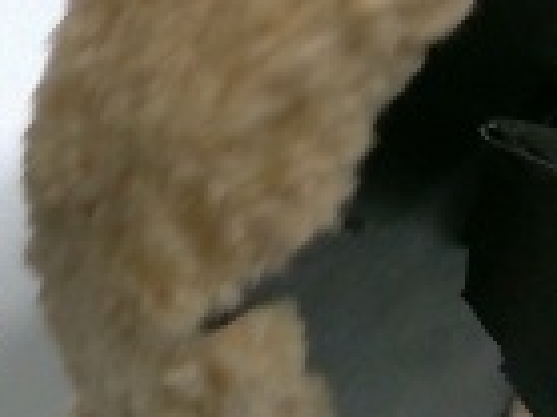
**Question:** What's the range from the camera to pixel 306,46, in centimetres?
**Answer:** 8.6

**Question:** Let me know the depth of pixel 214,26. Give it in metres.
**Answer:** 0.086

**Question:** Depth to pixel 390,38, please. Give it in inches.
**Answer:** 3.4

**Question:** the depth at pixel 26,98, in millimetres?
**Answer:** 321

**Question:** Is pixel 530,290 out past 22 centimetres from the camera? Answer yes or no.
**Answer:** no

